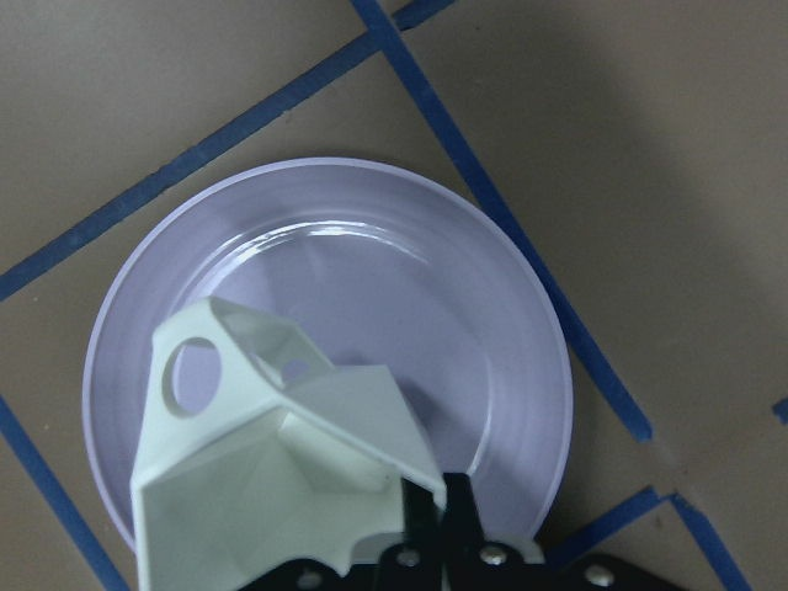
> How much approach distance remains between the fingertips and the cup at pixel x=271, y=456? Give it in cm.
4.1 cm
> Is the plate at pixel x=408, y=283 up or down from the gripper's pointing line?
Up
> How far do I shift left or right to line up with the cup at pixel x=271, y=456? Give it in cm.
Left by 5.7 cm
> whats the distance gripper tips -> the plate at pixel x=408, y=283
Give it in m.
0.110 m
